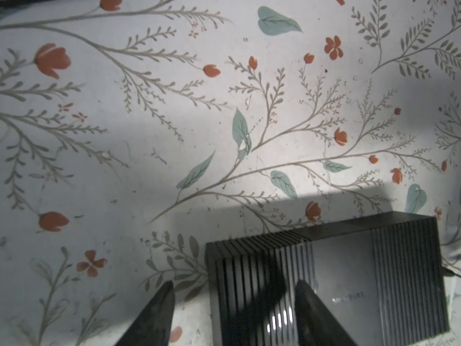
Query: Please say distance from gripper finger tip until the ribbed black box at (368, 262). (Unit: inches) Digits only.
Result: 3.0
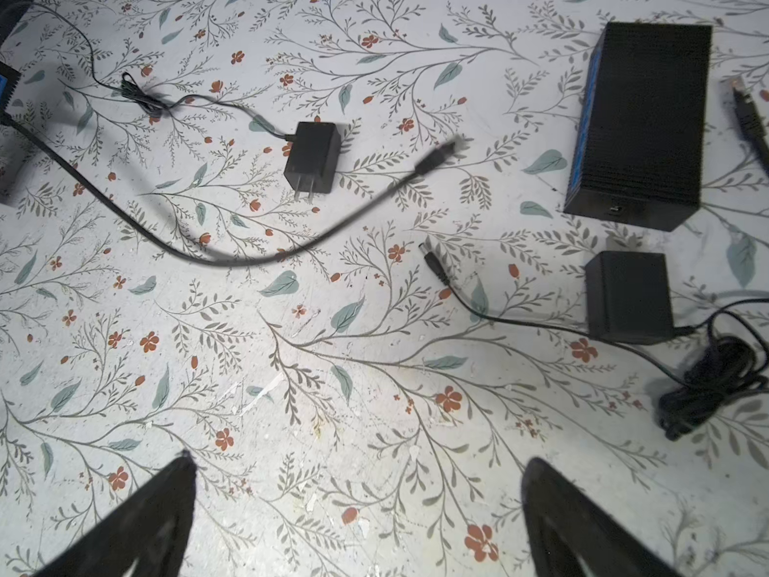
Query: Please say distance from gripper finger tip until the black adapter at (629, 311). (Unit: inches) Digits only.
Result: 7.5
